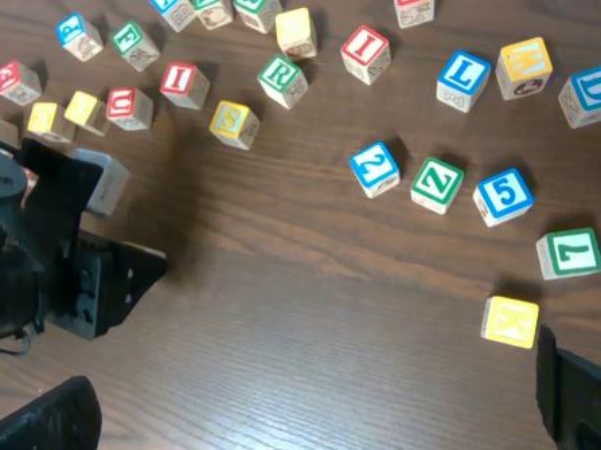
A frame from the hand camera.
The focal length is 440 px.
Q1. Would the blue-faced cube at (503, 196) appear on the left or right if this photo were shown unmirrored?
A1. Right

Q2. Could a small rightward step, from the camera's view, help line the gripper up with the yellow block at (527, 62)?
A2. Yes

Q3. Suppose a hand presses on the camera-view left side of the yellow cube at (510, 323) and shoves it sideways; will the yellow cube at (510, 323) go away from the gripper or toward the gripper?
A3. Away from the gripper

